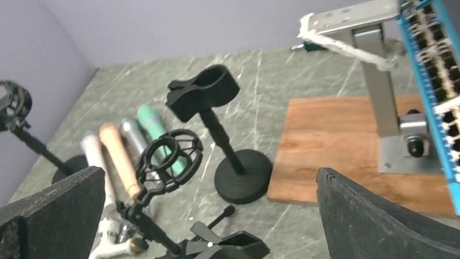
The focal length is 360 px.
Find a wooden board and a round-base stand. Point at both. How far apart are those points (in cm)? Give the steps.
Wooden board: at (328, 135), depth: about 62.9 cm
Round-base stand: at (243, 188), depth: about 62.2 cm
Offset across the image: about 17.5 cm
Depth offset = 62.9 - 62.2 = 0.7 cm
Straight-line distance = sqrt(offset across the image^2 + depth offset^2) = sqrt(17.5^2 + 0.7^2) = 17.5 cm
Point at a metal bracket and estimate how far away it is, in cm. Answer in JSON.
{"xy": [351, 25], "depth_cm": 39.9}
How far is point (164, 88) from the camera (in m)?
0.920
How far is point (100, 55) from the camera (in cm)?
109.7
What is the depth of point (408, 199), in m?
0.512
